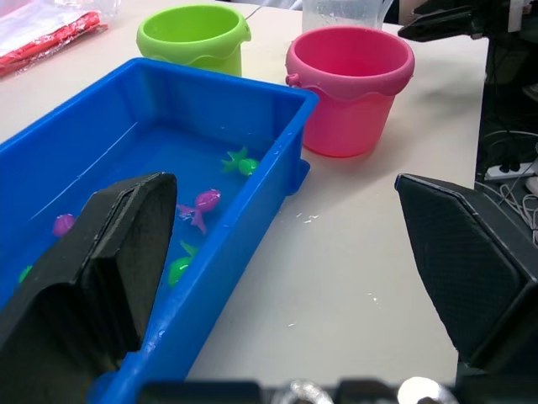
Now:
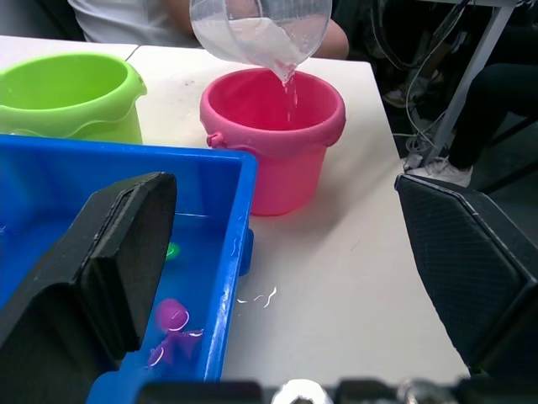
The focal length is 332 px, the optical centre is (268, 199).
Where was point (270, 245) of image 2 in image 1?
[322, 179]
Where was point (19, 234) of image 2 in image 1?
[144, 133]
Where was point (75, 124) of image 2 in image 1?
[192, 56]
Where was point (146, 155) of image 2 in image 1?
[237, 85]
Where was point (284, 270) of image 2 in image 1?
[328, 199]
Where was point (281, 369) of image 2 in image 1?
[301, 264]
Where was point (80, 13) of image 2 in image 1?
out of view
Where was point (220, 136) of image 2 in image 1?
[297, 76]
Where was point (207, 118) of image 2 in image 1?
[289, 61]
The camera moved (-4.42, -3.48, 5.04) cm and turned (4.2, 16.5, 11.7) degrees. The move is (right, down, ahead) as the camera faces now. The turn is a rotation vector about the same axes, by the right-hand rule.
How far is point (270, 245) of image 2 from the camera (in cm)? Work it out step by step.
Match in image 1: (322, 179)
Lens distortion: small
Without the rotation = (322, 179) rotated by (-4.2, -16.5, -11.7) degrees = (224, 203)
Disparity in x = 224 − 270 = -46 px
Pixels from centre = 224 − 268 = -44 px
Depth = (focal length × move right − pixels from centre × move ahead) ÷ disparity = (332 × (-4.42) − (-44) × 5.04) ÷ (-46) = (-1467.44 − (-221.76)) ÷ (-46) = -1245.68 ÷ (-46) = 27.1 cm
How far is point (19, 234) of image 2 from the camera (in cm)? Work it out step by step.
Match in image 1: (144, 133)
Lens distortion: small
Without the rotation = (144, 133) rotated by (-4.2, -16.5, -11.7) degrees = (10, 190)
Disparity in y = 190 − 234 = -44 px
Pixels from centre = 190 − 199 = -9 px
Depth = (focal length × move down − pixels from centre × move ahead) ÷ disparity = (332 × (-3.48) − (-9) × 5.04) ÷ (-44) = (-1155.36 − (-45.36)) ÷ (-44) = -1110 ÷ (-44) = 25.2 cm
